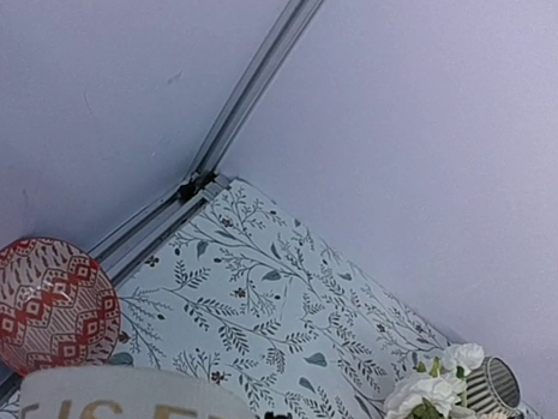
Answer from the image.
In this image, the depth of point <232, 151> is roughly 0.61 m.
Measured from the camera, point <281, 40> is 0.48 m away.
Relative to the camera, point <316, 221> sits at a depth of 0.61 m.
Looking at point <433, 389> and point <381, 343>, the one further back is point <381, 343>.
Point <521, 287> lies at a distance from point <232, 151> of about 0.49 m.
